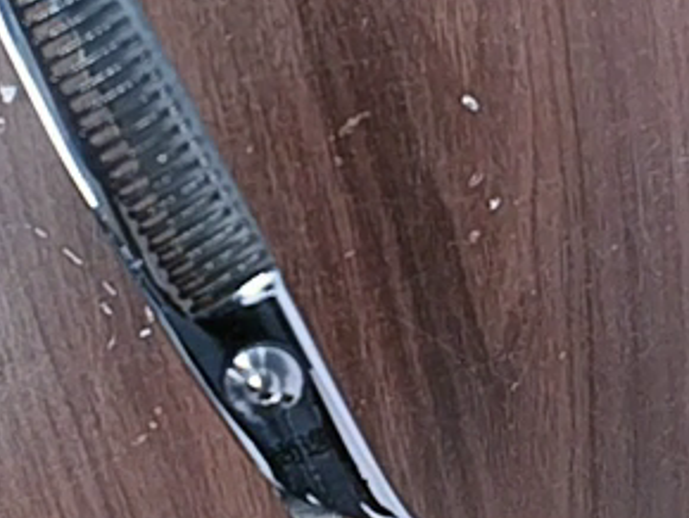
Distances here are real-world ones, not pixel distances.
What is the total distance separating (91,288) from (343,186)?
0.053m

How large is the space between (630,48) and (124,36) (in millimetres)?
132

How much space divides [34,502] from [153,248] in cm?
10.7

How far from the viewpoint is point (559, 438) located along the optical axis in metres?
0.182

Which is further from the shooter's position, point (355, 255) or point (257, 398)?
point (355, 255)

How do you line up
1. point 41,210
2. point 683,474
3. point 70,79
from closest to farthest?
point 70,79 → point 41,210 → point 683,474

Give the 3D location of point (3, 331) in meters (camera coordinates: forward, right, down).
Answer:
(0.146, -0.066, 0.015)

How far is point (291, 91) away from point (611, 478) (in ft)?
0.399

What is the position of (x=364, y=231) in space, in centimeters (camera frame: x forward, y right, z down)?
(16.0, 0.4, -0.5)

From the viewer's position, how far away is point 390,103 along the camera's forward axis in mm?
155

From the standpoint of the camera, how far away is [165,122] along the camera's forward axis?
2.77 inches

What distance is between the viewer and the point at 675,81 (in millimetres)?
171

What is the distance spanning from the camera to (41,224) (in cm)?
14.4

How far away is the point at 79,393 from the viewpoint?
0.152 metres

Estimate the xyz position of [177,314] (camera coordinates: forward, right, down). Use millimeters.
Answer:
(78, -16, 6)

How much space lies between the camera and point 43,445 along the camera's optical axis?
0.153 meters

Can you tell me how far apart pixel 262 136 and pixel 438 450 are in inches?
3.08

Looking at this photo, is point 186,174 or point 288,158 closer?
point 186,174

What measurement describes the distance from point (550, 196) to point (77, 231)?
9.7cm

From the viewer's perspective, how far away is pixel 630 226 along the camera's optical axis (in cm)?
17.5

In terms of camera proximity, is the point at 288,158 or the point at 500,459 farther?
the point at 500,459

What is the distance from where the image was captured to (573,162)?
168 millimetres

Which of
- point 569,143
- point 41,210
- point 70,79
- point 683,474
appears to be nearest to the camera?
point 70,79
